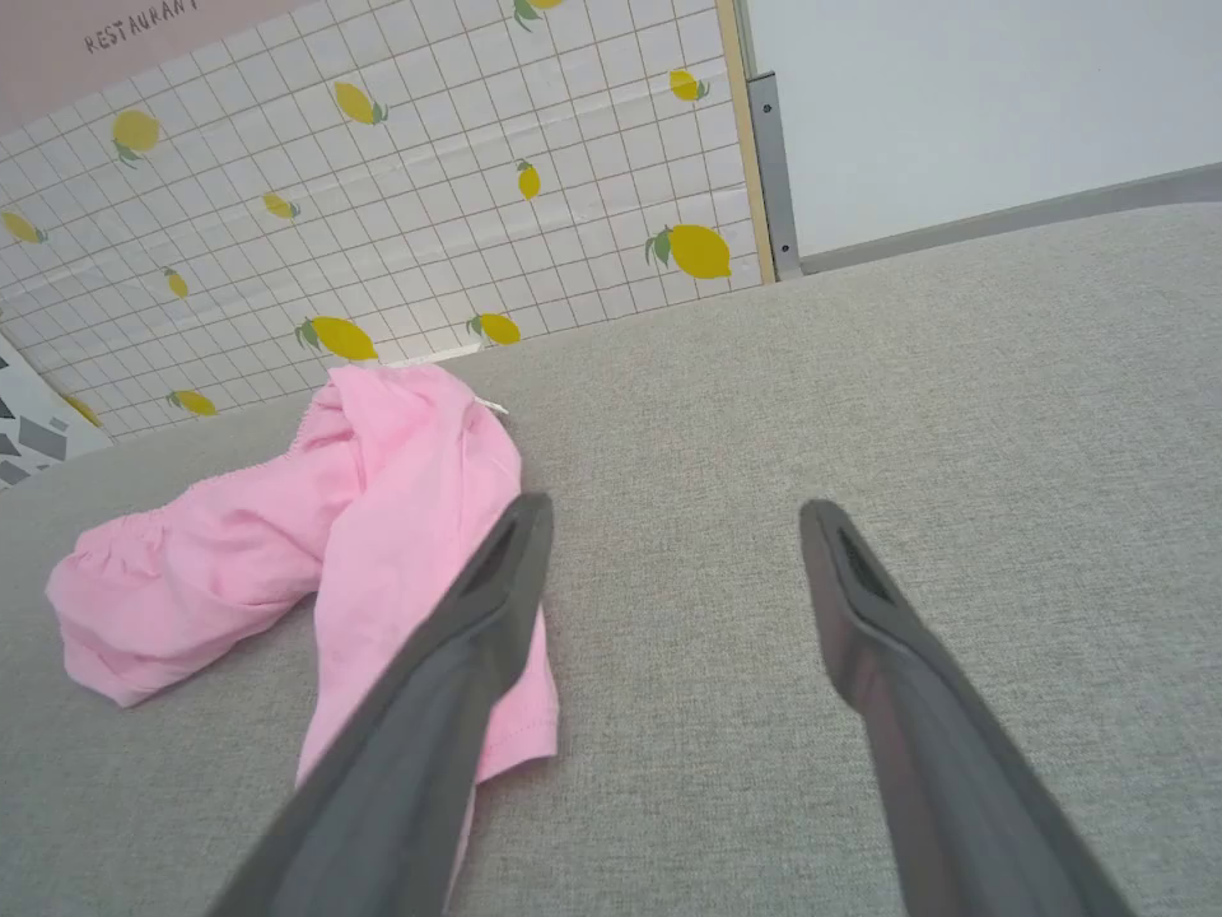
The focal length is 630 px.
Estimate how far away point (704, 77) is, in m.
0.76
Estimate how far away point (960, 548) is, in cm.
21.5
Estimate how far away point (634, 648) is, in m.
0.22
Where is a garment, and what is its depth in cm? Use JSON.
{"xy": [355, 520], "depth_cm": 24.3}
